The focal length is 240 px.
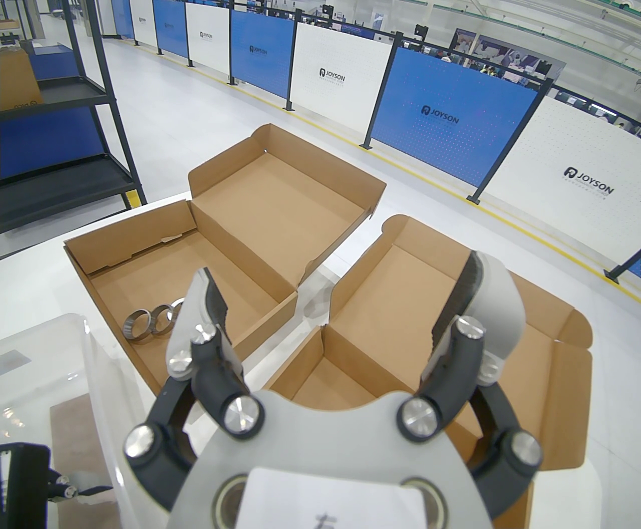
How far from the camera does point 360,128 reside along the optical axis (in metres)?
3.138

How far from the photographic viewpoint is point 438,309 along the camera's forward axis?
388mm

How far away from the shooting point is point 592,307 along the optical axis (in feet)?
5.381

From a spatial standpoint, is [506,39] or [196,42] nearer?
[506,39]

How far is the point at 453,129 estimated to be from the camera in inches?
92.01

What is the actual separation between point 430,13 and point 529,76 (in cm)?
192.0

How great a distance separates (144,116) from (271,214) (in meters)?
3.246

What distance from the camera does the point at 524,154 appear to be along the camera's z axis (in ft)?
6.481

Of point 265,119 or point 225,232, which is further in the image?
point 265,119

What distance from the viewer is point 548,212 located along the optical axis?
2.051 meters

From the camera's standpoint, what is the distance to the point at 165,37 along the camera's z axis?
4248 mm

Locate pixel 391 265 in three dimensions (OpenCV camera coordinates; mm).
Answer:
(117, 28, 428)

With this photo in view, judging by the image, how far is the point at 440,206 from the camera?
2383 mm

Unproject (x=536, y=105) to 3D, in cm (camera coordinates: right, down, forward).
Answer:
(165.3, -113.3, 181.6)

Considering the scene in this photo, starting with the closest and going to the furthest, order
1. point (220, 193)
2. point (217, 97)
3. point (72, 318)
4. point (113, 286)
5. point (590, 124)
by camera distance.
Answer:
point (72, 318)
point (113, 286)
point (220, 193)
point (590, 124)
point (217, 97)

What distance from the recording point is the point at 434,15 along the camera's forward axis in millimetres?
2805

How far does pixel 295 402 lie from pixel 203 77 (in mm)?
5534

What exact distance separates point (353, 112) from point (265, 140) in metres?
3.000

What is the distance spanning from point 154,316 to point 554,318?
62.5 cm

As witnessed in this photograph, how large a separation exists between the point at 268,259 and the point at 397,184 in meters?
2.432

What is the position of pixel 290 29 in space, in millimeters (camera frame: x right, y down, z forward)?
(-488, -2913, 3072)

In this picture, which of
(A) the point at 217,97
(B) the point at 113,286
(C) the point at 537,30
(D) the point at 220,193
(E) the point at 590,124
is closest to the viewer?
(B) the point at 113,286

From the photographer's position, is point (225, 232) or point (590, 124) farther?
point (590, 124)
